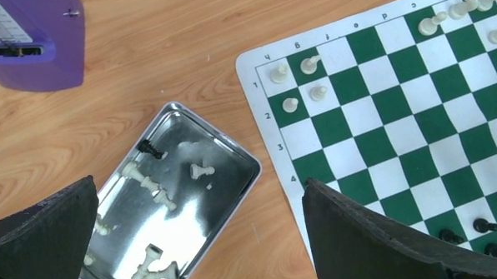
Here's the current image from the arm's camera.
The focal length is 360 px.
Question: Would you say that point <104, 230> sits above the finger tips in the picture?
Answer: No.

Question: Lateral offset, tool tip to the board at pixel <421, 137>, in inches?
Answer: It comes to 9.6 inches right.

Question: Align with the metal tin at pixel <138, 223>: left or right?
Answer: Left.

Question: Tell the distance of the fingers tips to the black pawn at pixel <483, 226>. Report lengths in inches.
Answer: I estimate 15.2 inches.

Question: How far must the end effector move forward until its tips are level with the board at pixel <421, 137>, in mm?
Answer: Close to 177 millimeters.

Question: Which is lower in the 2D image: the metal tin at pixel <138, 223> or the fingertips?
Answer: In the 2D image, the metal tin at pixel <138, 223> appears lower than the fingertips.

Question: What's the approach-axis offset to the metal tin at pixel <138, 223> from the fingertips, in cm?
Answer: Approximately 9.5 centimeters.

